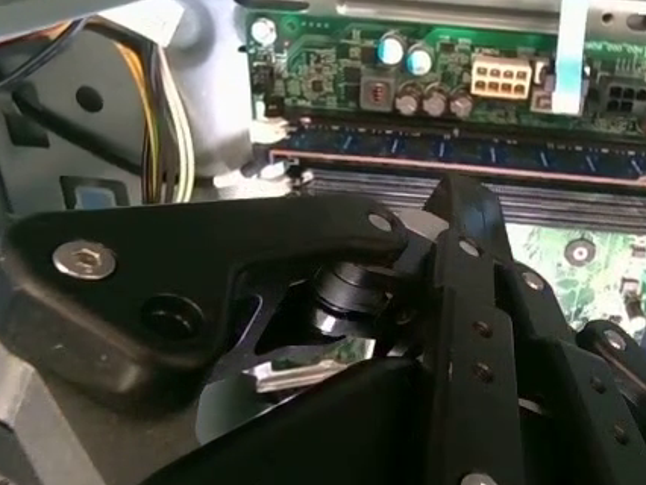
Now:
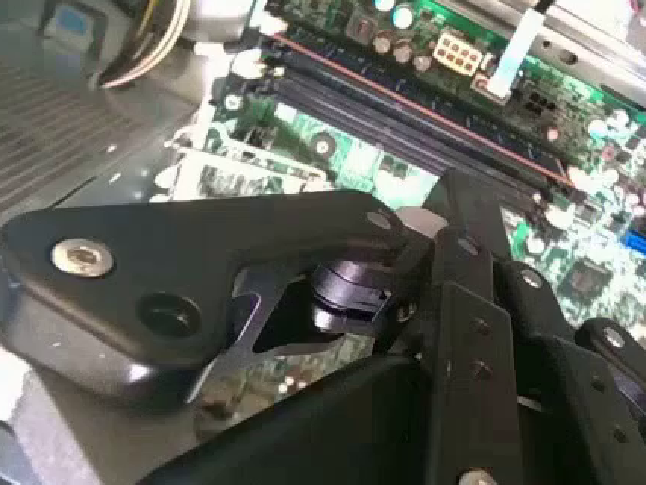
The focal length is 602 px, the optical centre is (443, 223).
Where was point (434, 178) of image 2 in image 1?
[523, 227]
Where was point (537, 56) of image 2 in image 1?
[600, 39]
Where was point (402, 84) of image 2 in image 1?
[446, 142]
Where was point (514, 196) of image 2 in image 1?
[631, 214]
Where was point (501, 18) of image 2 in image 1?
[539, 10]
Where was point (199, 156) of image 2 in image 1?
hidden
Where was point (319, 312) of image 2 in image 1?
on the gripper
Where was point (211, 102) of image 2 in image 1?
hidden
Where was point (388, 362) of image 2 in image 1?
on the gripper
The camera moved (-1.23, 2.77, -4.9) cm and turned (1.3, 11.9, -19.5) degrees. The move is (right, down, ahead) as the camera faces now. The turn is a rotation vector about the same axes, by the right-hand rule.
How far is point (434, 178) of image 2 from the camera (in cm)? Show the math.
Match in image 1: (523, 227)
Lens distortion: small
With the camera's turn undone = (523, 227) rotated by (-1.3, -11.9, 19.5) degrees = (392, 246)
Parallax in y = 246 - 178 = 68 px
Pixels from centre = 246 - 223 = 23 px
Depth = (focal length · move down - pixels from centre · move ahead) / parallax = (602 · 2.77 - 23 · (-4.9)) / 68 = (1667.54 - (-112.7)) / 68 = 1780.24 / 68 = 26.2 cm
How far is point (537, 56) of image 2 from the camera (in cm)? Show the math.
Match in image 1: (600, 39)
Lens distortion: small
With the camera's turn undone = (600, 39) rotated by (-1.3, -11.9, 19.5) degrees = (521, 100)
Parallax in y = 100 - 56 = 44 px
Pixels from centre = 100 - 223 = -123 px
Depth = (focal length · move down - pixels from centre · move ahead) / parallax = (602 · 2.77 - (-123) · (-4.9)) / 44 = (1667.54 - 602.7) / 44 = 1064.84 / 44 = 24.2 cm
